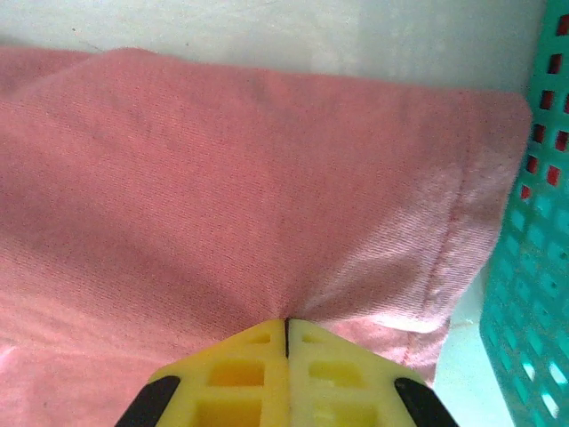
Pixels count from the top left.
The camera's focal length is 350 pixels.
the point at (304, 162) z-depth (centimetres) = 11
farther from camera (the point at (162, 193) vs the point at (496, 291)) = point at (496, 291)
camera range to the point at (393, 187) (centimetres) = 11
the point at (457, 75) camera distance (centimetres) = 12
